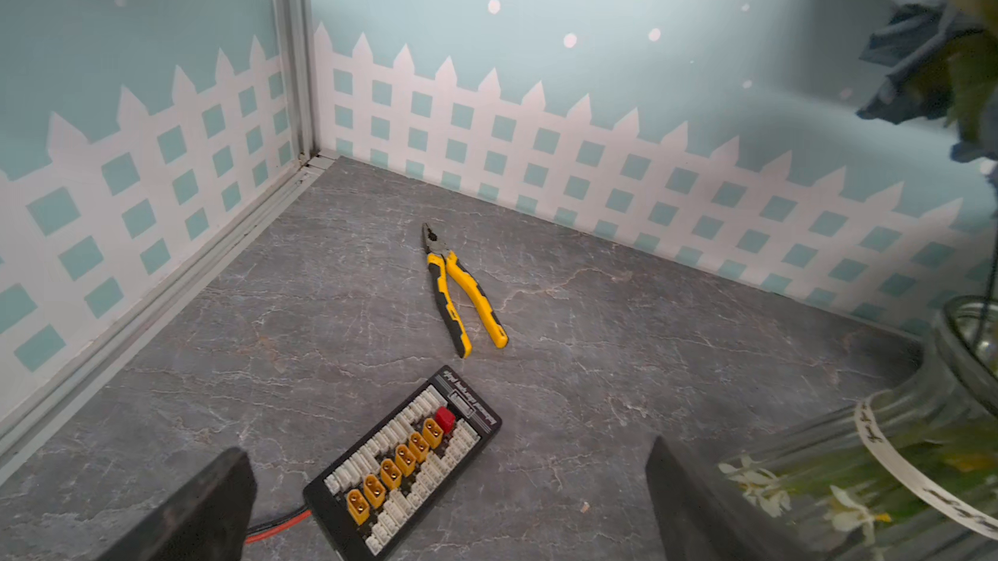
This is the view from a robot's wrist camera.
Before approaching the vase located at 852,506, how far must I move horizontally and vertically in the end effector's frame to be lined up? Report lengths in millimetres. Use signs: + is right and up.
(236, -144)
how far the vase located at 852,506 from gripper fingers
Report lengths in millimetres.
288
